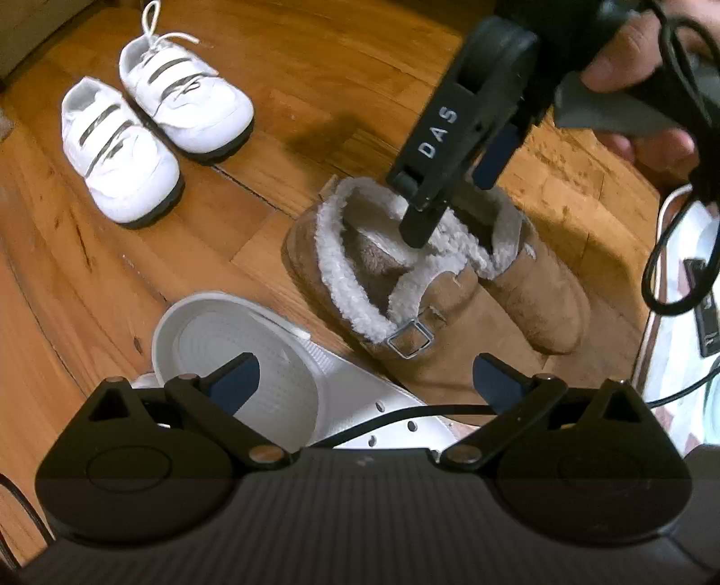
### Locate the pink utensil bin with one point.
I can't answer that: there isn't a pink utensil bin in the photo.

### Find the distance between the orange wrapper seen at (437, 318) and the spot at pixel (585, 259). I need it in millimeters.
The camera can't see the orange wrapper from here.

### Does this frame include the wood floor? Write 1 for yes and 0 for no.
1

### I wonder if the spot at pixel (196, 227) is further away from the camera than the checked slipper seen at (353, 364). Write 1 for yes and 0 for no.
I can't find the checked slipper in this picture.

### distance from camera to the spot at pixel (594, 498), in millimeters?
About 42 mm.

